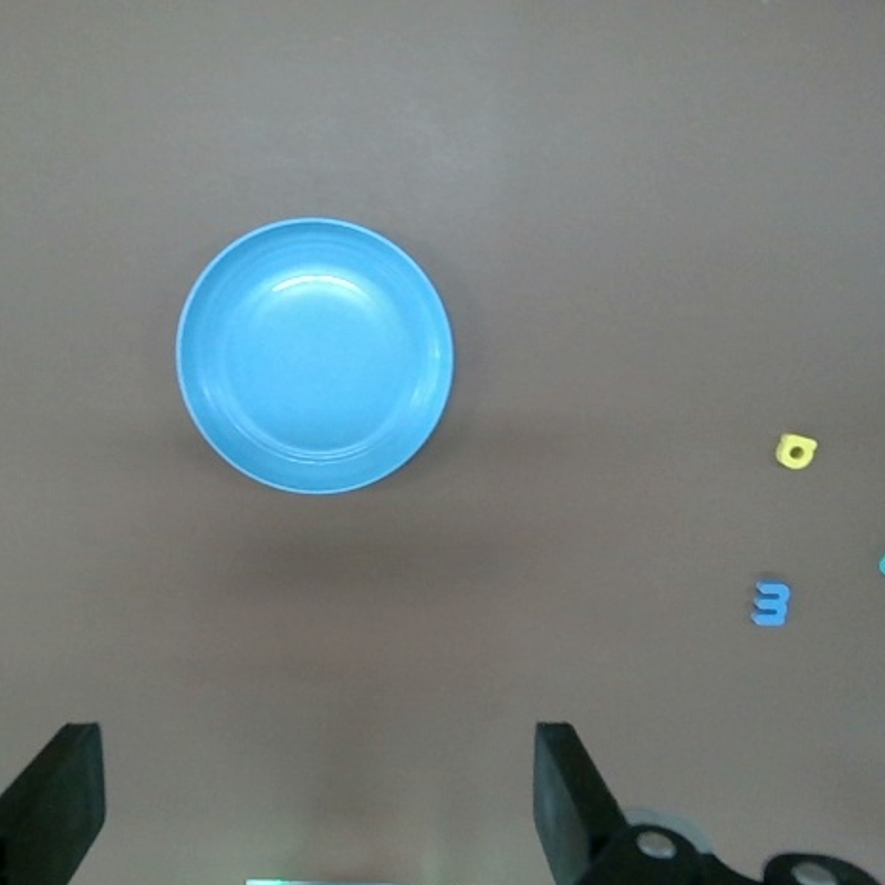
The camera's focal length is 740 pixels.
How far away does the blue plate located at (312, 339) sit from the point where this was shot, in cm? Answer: 54.0
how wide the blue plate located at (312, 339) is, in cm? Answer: 19.8
